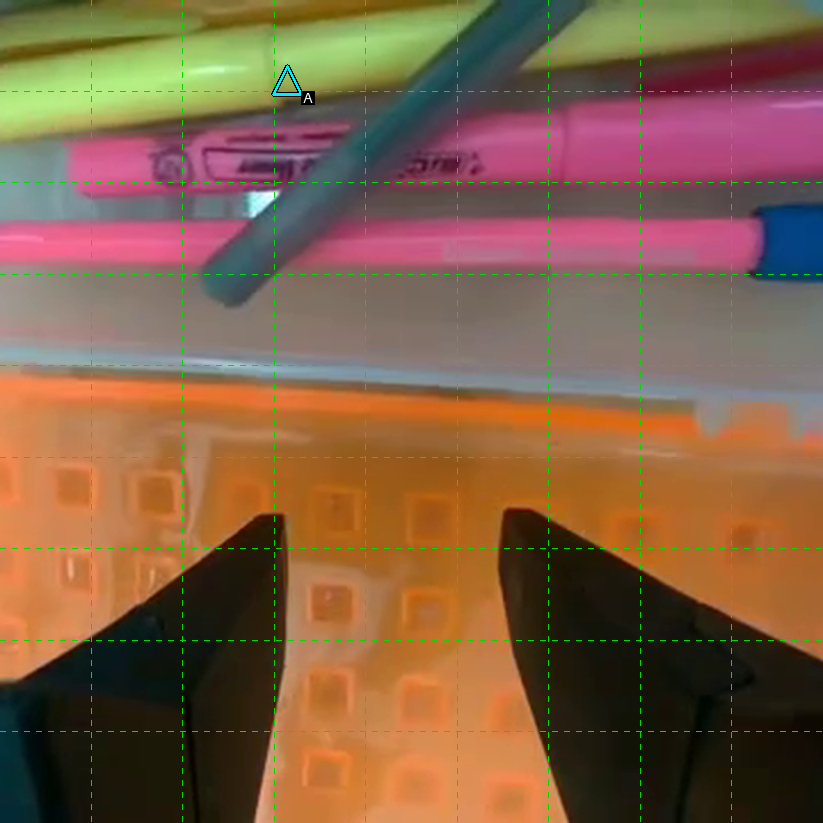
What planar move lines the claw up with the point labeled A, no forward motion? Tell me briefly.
The offset is 1.7 cm left and 6.4 cm up.
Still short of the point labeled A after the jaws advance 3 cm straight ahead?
nope
